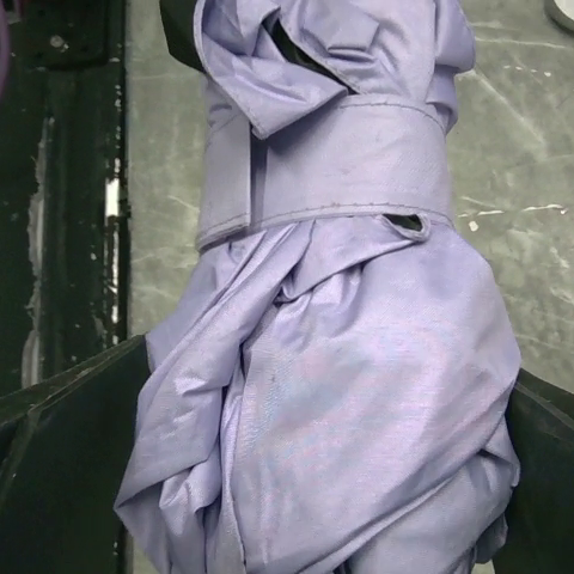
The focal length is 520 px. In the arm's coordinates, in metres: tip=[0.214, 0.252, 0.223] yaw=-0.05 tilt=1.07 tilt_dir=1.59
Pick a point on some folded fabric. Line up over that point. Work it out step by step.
Folded fabric: pixel (334, 396)
Spot straight below the gripper: (302, 349)
Error right in the picture ~ 0.015 m
Error up in the picture ~ -0.012 m
Picture right, in the arm's axes = (cos(yaw), sin(yaw)) = (cos(-0.05), sin(-0.05)) = (0.999, -0.050)
Picture up, in the arm's axes = (-sin(yaw), cos(yaw)) = (0.050, 0.999)
Move = error right * picture right + error up * picture up = 0.015 * (0.999, -0.050) + (-0.012) * (0.050, 0.999) = (0.014, -0.013) m
Goal = tip + move = (0.214, 0.252) + (0.014, -0.013) = (0.228, 0.239) m
Distance to move = sqrt(0.014**2 + (-0.013)**2) = 0.019 m
Lined up before moving (within 0.02 m)? 0.019 < 0.02, so yes
